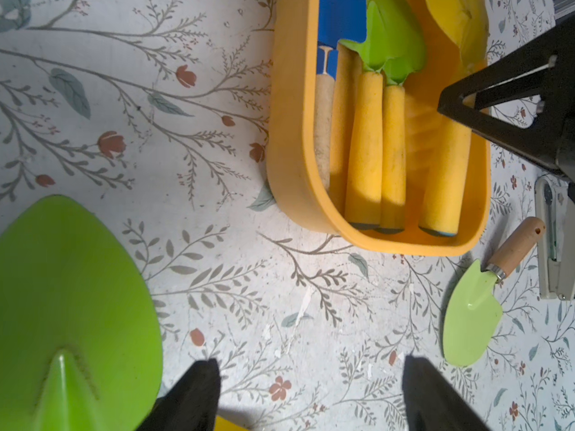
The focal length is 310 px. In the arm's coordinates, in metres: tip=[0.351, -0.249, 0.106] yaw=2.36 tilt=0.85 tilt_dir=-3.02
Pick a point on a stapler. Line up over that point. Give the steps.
Stapler: pixel (560, 258)
Where the gripper would land: (212, 321)
Error right in the picture ≈ 0.439 m
Error up in the picture ≈ 0.027 m
Picture right, in the arm's axes = (cos(yaw), sin(yaw)) = (cos(2.36), sin(2.36)) = (-0.710, 0.704)
Picture up, in the arm's axes = (-sin(yaw), cos(yaw)) = (-0.704, -0.710)
Move = error right × picture right + error up × picture up = 0.439 × (-0.710, 0.704) + 0.027 × (-0.704, -0.710) = (-0.331, 0.290) m
Target = tip + move = (0.351, -0.249) + (-0.331, 0.290) = (0.020, 0.041) m
Length of the move = √((-0.331)² + 0.290²) = 0.440 m
Already lined up (within 0.02 m)? 0.440 ≥ 0.02, so no
